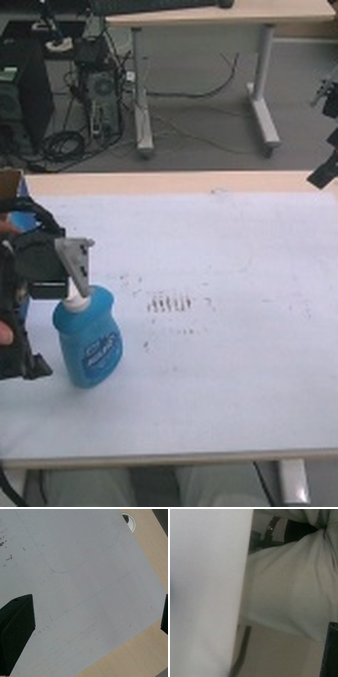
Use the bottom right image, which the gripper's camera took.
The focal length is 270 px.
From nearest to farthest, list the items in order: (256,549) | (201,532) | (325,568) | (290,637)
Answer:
(201,532)
(325,568)
(256,549)
(290,637)

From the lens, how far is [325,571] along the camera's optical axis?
0.486 meters

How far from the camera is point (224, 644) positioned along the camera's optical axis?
349 millimetres

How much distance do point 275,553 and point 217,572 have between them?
0.198 meters

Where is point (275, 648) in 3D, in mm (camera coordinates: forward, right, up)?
(1025, 75, -208)

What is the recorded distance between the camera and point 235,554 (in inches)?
13.41

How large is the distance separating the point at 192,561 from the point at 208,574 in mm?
25

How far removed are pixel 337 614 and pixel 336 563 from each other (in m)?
0.085

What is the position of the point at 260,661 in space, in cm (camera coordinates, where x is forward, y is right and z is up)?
(102.0, 2.3, -26.0)

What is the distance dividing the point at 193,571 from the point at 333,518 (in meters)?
0.288

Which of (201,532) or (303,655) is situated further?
(303,655)

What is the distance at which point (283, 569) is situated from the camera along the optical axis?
1.624 feet

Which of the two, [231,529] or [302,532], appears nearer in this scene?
[231,529]

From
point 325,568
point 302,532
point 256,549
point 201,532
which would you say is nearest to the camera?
point 201,532

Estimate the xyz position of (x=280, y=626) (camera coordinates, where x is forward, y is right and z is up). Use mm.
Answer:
(522, 46, -64)

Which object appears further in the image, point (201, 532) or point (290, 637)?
point (290, 637)

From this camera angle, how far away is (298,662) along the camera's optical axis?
41.32 inches

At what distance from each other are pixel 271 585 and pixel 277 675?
63.9cm

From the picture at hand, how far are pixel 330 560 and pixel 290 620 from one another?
4.71 inches

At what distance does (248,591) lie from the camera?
499mm

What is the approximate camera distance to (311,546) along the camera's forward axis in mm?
512

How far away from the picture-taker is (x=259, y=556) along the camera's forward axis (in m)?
0.512

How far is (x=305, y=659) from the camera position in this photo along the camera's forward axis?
1054mm
